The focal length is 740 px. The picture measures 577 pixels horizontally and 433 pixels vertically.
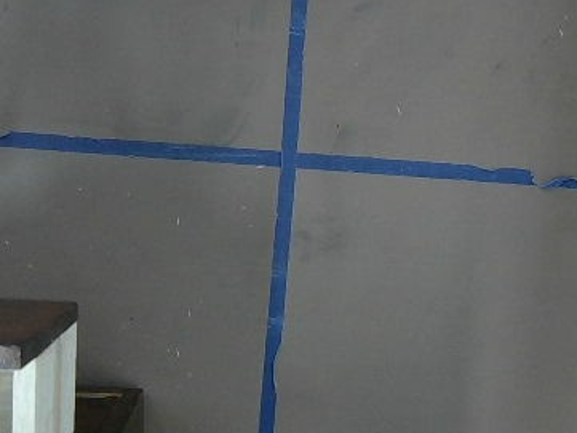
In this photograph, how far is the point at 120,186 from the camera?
46.0 centimetres

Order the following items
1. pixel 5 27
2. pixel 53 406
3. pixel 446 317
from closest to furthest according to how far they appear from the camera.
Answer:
pixel 53 406, pixel 5 27, pixel 446 317

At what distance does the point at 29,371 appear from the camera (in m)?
0.304

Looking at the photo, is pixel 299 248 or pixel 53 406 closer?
pixel 53 406

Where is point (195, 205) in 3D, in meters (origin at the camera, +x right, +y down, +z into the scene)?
(-0.058, -0.007, 0.463)

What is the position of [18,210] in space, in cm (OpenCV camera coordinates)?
(-16.8, -0.4, 46.1)

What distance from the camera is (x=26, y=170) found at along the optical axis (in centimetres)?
45.8

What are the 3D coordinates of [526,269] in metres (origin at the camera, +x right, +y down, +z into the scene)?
(0.151, 0.033, 0.472)

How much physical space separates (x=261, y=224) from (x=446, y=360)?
0.486ft

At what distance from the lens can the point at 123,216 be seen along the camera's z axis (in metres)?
0.463

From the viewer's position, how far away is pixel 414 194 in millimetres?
464

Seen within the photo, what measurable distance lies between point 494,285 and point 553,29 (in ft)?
0.532

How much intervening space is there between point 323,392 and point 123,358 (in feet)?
0.427

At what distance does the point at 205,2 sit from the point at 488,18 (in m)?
0.172

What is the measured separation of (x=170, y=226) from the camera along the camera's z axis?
1.524 feet

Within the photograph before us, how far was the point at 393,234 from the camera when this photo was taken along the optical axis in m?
0.468

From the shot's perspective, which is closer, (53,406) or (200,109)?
(53,406)

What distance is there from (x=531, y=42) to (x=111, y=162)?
0.268 metres

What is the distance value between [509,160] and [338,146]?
0.107 m

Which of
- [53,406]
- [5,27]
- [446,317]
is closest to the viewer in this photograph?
[53,406]

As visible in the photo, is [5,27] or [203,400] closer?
[5,27]

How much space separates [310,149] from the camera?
45.9 cm

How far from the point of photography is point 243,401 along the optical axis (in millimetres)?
481
